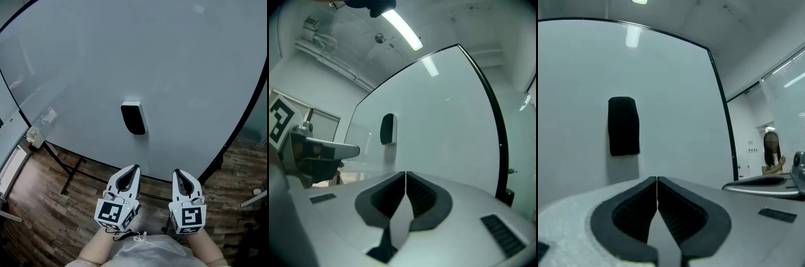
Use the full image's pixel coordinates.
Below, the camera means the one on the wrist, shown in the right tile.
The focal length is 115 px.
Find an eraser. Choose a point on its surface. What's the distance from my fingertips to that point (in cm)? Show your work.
Where the fingertips would meet: pixel (663, 174), depth ~ 11.0 cm
Eraser: pixel (623, 126), depth ~ 20.0 cm
Forward = object depth - fingertip depth = 20.0 - 11.0 = 9.0 cm
Right of the fingertips ~ -6.5 cm
Down from the fingertips ~ -4.5 cm
Distance = sqrt(forward**2 + right**2 + down**2) = sqrt(9.0**2 + (-6.5)**2 + (-4.5)**2) = 12.0 cm
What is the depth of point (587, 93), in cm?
23.2
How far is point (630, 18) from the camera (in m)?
1.627
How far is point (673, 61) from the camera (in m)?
0.347
